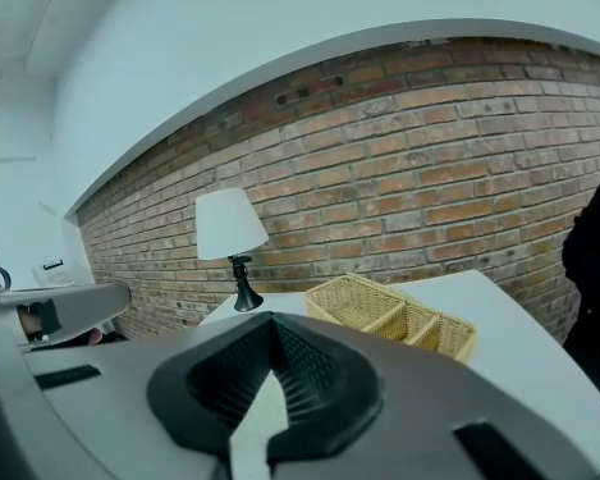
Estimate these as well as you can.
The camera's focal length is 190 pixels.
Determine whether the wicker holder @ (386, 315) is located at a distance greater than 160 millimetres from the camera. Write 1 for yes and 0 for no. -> 1
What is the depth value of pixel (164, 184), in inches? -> ~30 inches
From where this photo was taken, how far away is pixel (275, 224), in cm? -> ~67 centimetres
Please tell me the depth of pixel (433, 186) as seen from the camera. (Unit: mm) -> ~511 millimetres
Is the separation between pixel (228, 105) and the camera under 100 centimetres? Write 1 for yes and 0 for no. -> 1
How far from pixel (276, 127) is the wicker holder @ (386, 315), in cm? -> ~60 centimetres
